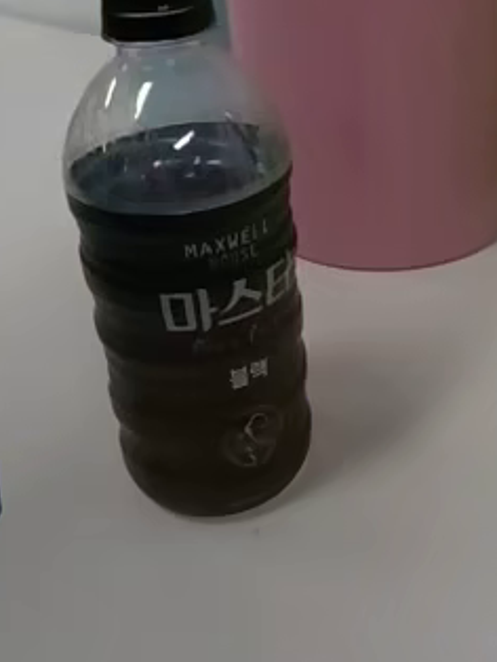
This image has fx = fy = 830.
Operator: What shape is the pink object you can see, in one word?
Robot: Cylindrical
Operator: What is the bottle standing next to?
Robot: The bottle is standing next to a pink object.
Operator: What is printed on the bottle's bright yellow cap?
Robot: The cap is black, not yellow.
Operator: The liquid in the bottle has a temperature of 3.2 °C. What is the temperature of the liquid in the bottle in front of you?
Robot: 3.2 °C
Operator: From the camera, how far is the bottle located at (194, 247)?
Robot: It's roughly 23.1cm from the lens.
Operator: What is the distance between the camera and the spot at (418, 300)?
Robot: 39.2cm from the camera.
